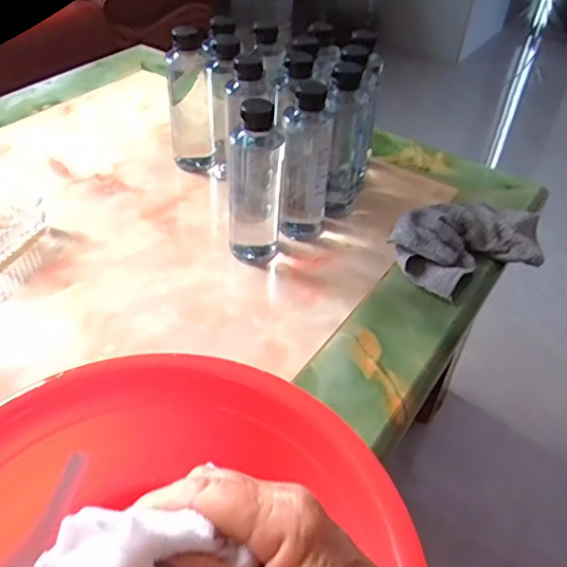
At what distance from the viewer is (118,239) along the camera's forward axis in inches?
25.39

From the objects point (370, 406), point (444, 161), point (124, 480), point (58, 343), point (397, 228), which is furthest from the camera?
point (444, 161)

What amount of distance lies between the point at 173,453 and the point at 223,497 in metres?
0.201

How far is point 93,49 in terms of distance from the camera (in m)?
1.473

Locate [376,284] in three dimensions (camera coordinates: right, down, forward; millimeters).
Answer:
(99, 2, 596)

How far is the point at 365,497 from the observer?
1.126 feet

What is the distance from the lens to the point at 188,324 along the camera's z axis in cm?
55.4

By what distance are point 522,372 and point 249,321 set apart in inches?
34.01

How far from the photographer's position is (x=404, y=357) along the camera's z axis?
536 millimetres

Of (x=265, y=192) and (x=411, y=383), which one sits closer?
(x=411, y=383)

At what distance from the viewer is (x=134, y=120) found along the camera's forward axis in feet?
2.768

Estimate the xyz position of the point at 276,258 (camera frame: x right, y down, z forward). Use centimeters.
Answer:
(-0.8, -2.8, 63.7)

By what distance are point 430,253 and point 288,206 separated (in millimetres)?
172

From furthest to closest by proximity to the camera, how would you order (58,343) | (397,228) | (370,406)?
(397,228)
(58,343)
(370,406)

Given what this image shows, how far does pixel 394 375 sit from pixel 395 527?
8.14 inches

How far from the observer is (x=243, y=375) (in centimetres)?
39.7

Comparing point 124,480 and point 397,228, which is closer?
point 124,480

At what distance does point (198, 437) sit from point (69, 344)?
0.738 feet

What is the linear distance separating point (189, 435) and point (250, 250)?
27.4cm

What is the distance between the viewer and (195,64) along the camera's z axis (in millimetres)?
678

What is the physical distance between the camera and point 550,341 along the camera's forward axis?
1243 millimetres

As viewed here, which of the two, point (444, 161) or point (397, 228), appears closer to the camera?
point (397, 228)

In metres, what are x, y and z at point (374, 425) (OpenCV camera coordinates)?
(0.077, 0.121, 0.482)
